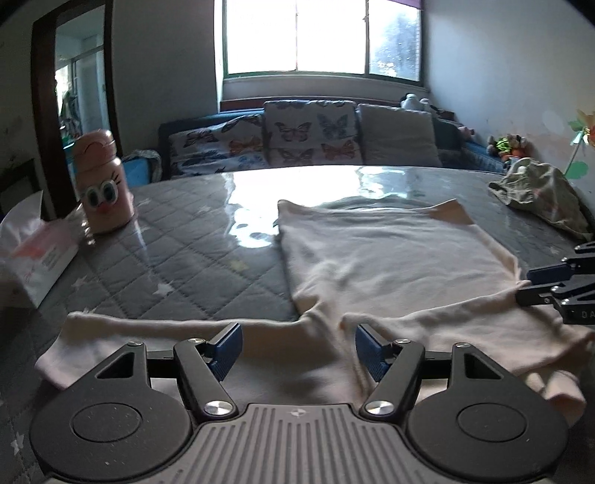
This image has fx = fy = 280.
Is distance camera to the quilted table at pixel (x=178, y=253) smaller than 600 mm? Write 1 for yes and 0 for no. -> 1
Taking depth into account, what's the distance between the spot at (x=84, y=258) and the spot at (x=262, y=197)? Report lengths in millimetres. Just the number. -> 283
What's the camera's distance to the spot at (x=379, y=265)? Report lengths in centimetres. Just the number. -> 27.0
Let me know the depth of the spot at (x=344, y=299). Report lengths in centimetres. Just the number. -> 22.4
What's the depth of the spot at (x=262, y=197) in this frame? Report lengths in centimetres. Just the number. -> 42.1
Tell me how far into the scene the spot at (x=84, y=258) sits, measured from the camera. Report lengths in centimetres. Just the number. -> 28.6
